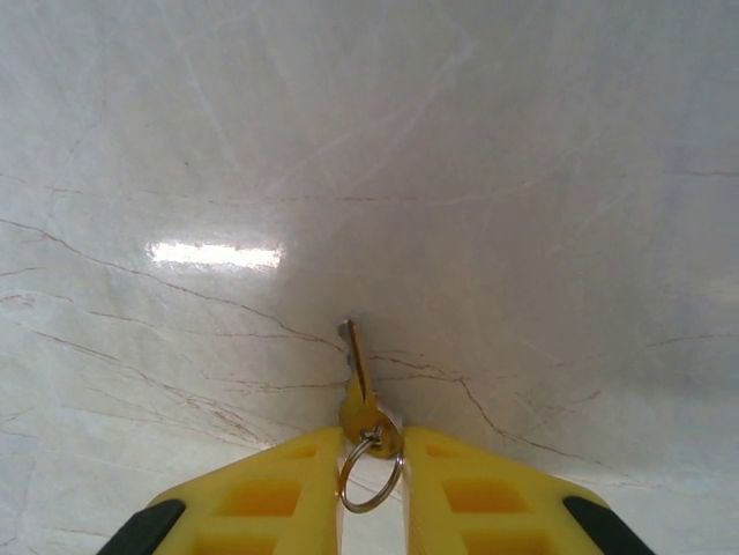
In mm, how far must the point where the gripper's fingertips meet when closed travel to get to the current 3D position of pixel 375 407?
13

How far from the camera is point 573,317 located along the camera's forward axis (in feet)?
0.241

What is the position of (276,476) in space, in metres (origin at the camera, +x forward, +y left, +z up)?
(0.071, 0.014, -0.031)

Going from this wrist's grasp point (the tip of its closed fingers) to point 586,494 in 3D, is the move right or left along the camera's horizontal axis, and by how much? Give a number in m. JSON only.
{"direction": "right", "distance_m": 0.030}

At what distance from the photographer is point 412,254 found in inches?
2.82

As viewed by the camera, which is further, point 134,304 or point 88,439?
point 88,439

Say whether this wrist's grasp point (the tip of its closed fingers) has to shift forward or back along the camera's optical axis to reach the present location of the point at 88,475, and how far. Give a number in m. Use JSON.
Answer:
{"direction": "forward", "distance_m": 0.018}

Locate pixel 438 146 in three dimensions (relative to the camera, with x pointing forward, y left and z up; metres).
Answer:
(0.063, -0.010, 0.018)

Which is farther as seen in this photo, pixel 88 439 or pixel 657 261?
pixel 88 439

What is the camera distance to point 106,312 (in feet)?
0.279

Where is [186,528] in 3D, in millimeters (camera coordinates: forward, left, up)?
(58, 23, -32)

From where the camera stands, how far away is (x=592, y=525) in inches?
2.24

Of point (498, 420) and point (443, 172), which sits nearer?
point (443, 172)

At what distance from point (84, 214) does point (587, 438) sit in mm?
99

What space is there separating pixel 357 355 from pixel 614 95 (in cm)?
5.6

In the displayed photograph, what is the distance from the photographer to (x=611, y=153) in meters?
0.061

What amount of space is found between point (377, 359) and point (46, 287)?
0.063 m

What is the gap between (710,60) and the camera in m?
0.054

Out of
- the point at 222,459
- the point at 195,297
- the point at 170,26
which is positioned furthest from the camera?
the point at 222,459

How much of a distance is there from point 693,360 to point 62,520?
0.155 m

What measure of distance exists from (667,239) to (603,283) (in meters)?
0.011

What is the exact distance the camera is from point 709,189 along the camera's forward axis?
0.201ft

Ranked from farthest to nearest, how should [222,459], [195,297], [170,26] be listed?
[222,459], [195,297], [170,26]

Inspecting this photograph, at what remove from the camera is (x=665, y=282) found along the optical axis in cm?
6.9

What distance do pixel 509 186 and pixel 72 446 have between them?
0.112m

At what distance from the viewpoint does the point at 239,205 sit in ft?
0.233

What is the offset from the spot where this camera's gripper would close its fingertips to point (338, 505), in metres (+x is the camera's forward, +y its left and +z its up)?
(-0.012, 0.006, -0.005)
